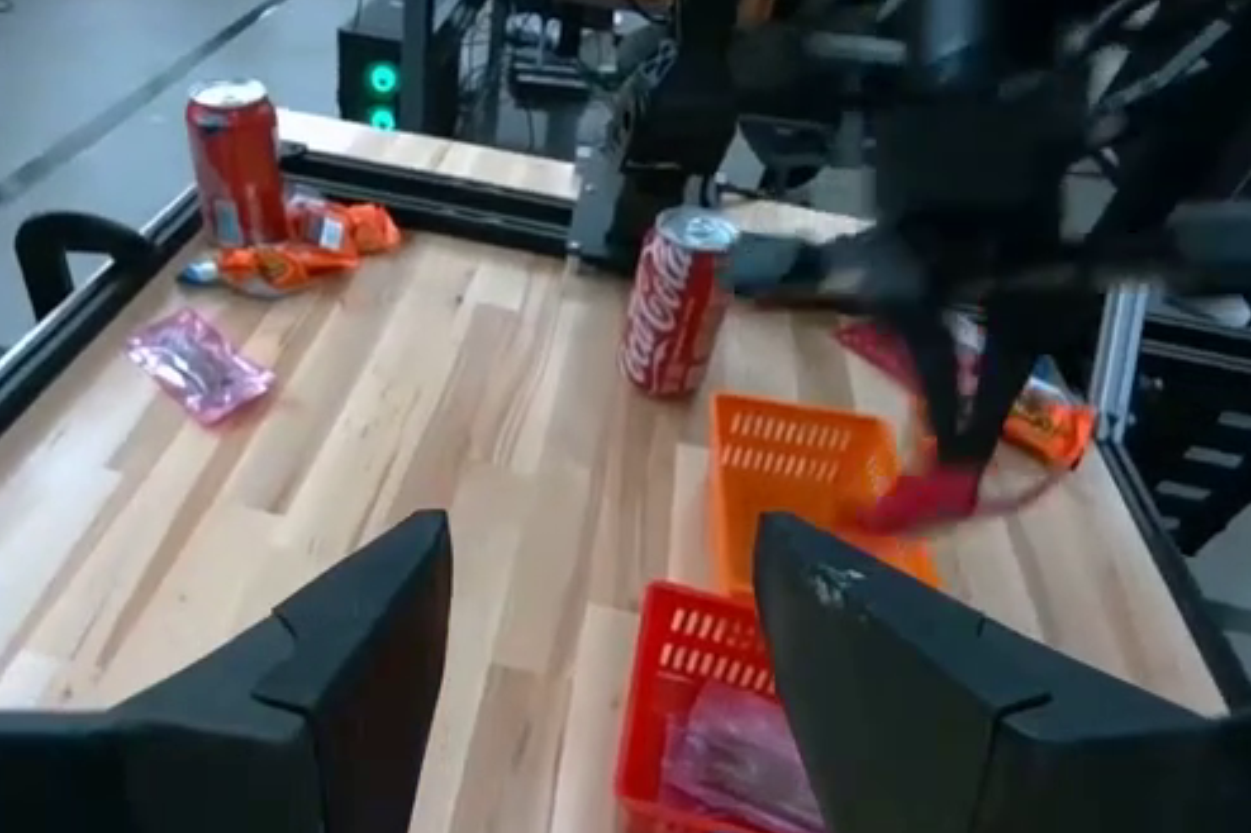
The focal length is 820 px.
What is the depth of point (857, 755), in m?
0.079
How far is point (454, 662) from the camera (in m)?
0.420
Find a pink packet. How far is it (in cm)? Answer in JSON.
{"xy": [181, 350], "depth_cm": 56.5}
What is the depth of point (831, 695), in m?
0.084
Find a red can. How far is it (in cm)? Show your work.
Pixel: (231, 115)
Edges: (228, 82), (243, 244)
Size in pixels = sqrt((243 - 228)^2 + (244 - 82)^2) = 163 px
Actual size: about 11.9 cm
Depth = focal length * actual size / size in pixels = 820 * 11.9 / 163 = 59.9 cm
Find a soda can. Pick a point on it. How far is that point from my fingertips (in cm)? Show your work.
Where the fingertips would meet: pixel (613, 555), depth: about 11.0 cm
Soda can: pixel (679, 300), depth: about 53.5 cm
Ahead = object depth - fingertip depth = 53.5 - 11.0 = 42.5 cm
Right of the fingertips: about 8.3 cm
Down from the fingertips: about -9.2 cm
Distance = sqrt(ahead^2 + right^2 + down^2) = sqrt(42.5^2 + 8.3^2 + (-9.2)^2) = 44.3 cm
